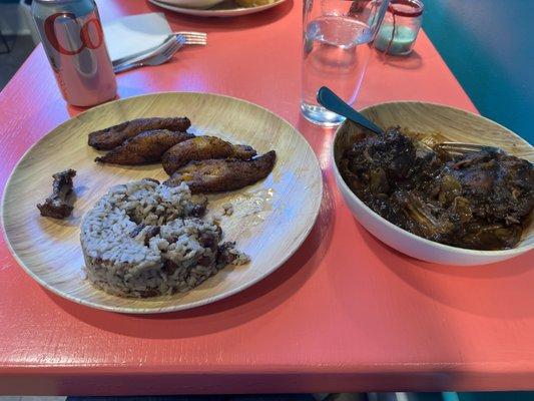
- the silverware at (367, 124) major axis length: 16.9 cm
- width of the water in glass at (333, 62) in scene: 6.4 cm
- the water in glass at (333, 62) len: 11.1 cm
